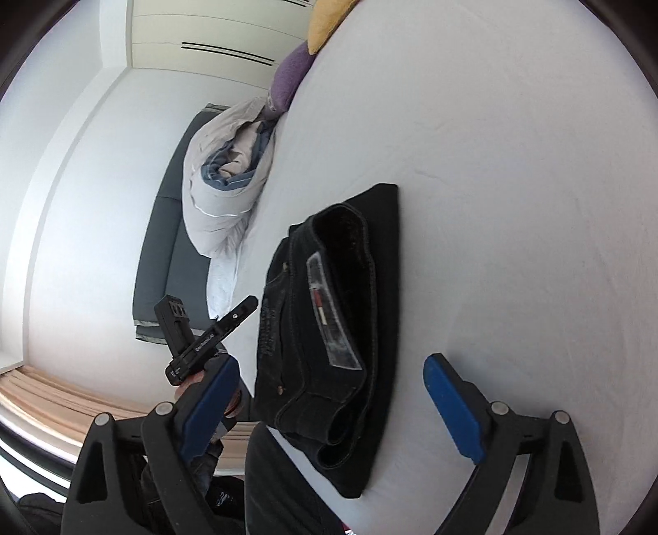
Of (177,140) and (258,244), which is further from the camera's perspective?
(177,140)

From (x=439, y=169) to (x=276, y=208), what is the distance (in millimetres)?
481

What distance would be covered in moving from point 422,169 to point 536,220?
0.297 ft

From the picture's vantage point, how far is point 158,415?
0.061 metres

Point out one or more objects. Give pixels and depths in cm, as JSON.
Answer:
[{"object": "dark sofa", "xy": [173, 255], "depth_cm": 142.4}, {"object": "pants", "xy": [341, 329], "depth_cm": 15.7}]

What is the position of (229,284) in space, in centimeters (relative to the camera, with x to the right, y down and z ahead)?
(-50.3, 0.2, 120.4)

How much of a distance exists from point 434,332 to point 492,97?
147 mm

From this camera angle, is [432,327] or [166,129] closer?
[432,327]

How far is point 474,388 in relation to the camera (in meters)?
0.077

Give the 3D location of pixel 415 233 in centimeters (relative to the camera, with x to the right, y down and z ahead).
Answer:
(5.5, -3.2, 15.1)

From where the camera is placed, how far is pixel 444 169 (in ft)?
0.433

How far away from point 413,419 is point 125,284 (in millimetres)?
1923

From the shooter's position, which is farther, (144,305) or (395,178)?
(144,305)

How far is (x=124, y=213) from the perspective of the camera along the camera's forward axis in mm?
1359

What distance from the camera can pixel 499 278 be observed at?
9.7 cm

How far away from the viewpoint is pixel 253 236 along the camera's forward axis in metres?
0.783

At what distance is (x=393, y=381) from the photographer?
148 millimetres

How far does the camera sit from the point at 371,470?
14.4cm
